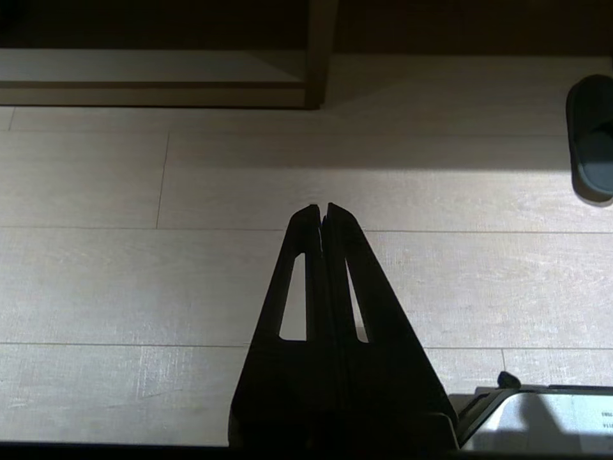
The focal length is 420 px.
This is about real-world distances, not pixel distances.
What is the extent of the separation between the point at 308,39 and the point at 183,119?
0.285 meters

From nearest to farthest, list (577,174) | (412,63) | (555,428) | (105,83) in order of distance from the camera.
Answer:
1. (555,428)
2. (105,83)
3. (577,174)
4. (412,63)

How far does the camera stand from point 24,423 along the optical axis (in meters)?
0.594

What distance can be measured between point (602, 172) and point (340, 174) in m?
0.458

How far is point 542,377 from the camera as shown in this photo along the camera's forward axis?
654 mm

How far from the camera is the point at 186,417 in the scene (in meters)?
0.608

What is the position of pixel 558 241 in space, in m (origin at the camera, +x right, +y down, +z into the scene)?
(0.432, 0.021, 0.734)

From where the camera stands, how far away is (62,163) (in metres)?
0.742

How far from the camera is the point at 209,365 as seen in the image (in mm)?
635

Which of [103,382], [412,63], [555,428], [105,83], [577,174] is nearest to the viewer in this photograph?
[555,428]

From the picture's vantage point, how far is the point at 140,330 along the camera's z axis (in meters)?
0.647

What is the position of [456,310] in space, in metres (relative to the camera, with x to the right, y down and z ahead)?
(0.243, 0.131, 0.685)

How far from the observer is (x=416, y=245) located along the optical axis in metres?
0.720

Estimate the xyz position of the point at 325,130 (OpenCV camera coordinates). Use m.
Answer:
(0.035, -0.187, 0.789)

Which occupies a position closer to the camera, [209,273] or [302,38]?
[209,273]

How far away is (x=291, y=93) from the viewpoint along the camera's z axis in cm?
75.9

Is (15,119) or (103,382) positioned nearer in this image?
(103,382)

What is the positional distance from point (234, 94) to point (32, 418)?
62.1 centimetres

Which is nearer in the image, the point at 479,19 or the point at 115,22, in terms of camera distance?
the point at 115,22

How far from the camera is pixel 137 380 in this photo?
2.040 feet

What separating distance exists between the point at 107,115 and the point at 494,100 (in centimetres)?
74.7

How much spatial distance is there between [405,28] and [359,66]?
0.457ft

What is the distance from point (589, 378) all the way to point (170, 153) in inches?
31.04
